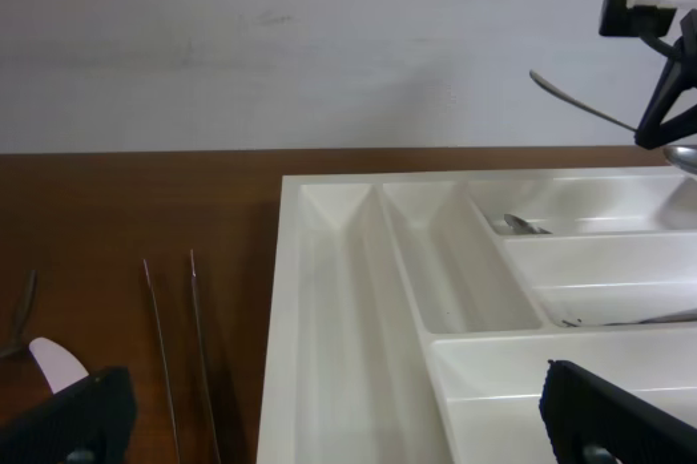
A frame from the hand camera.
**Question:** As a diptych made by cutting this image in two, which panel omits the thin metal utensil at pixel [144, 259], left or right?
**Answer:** right

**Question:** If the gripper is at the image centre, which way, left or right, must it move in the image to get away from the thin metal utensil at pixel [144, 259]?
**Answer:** right

